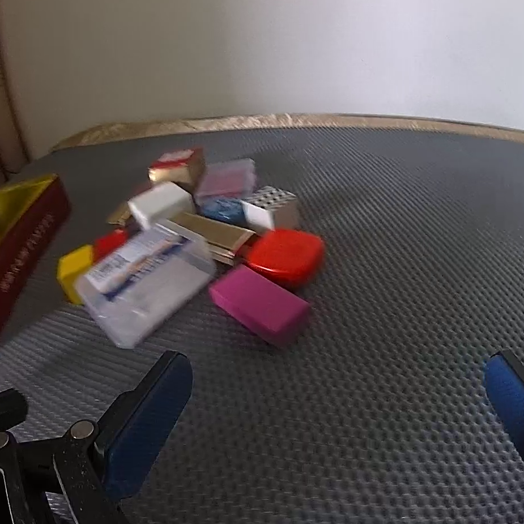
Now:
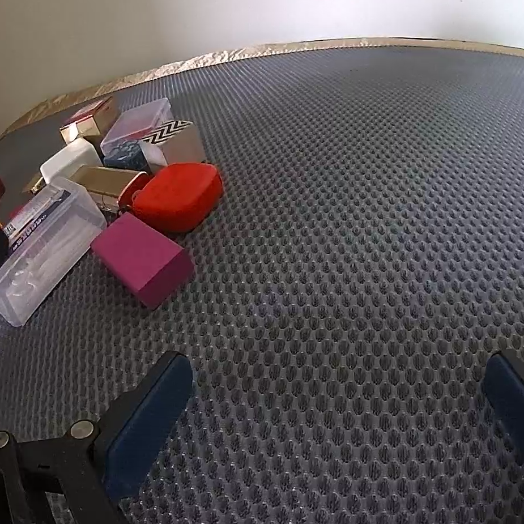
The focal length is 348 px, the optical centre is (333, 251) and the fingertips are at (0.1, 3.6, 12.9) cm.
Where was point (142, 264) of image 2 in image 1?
[270, 312]
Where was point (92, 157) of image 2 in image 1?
[188, 205]
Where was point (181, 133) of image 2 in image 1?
[287, 204]
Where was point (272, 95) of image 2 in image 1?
[343, 170]
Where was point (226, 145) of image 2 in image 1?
[313, 213]
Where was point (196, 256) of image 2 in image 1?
[310, 309]
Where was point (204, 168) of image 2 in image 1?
[311, 238]
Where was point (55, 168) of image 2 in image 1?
[152, 208]
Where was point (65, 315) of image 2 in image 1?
[181, 344]
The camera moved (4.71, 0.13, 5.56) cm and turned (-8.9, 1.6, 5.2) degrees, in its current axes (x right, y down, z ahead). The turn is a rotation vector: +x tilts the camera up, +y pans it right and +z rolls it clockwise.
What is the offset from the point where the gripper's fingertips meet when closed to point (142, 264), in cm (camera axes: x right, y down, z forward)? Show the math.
In image 1: (270, 312)
Lens distortion: too large to triangulate
Depth ≈ 13.8 cm
Right of the camera ≈ -8.5 cm
Down from the camera ≈ 0.6 cm
From the fingertips = (right, down, depth) - fingertips = (-8.5, 0.6, 13.8) - (0.1, 3.6, 12.9) = (-8.6, -3.0, 0.9) cm
Between the fingers? no
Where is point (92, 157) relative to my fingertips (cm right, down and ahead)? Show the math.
In image 1: (188, 205)
Lens distortion: too large to triangulate
Depth ≈ 21.6 cm
Right of the camera ≈ -18.8 cm
Down from the camera ≈ -7.3 cm
From the fingertips = (right, down, depth) - fingertips = (-18.8, -7.3, 21.6) - (0.1, 3.6, 12.9) = (-18.9, -10.9, 8.7) cm
Between the fingers? no
